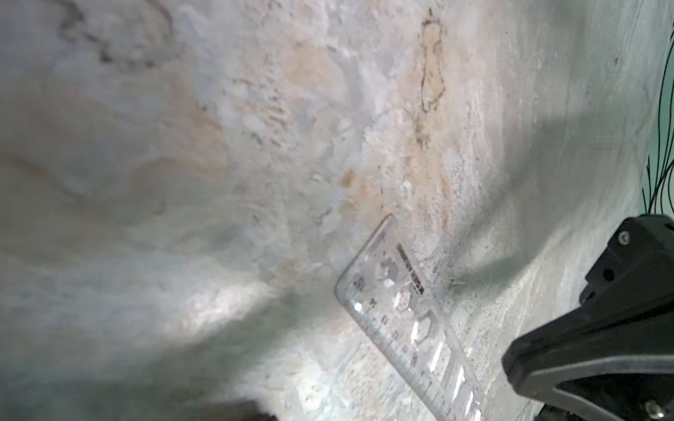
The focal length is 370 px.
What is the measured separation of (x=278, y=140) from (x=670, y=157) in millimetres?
658

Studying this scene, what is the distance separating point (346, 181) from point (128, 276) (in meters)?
0.054

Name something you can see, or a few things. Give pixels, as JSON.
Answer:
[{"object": "clear ruler", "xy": [412, 334]}]

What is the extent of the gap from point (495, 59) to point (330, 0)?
86 millimetres

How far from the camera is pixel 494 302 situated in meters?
0.187

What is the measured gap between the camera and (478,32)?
13.5cm

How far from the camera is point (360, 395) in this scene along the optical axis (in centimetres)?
12.5

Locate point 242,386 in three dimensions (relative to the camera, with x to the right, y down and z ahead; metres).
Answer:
(-0.022, 0.041, 0.095)

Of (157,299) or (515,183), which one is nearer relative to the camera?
(157,299)

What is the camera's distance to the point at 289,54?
0.089 meters

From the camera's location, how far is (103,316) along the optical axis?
0.074 m

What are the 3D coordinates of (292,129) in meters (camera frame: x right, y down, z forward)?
(-0.010, -0.018, 0.092)

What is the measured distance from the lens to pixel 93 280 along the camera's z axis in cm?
7.3

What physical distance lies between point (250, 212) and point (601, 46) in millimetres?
274

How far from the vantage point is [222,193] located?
0.084m

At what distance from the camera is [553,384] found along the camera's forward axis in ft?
0.446

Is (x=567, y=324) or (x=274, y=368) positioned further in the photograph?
(x=567, y=324)

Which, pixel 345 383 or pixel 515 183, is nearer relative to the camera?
pixel 345 383
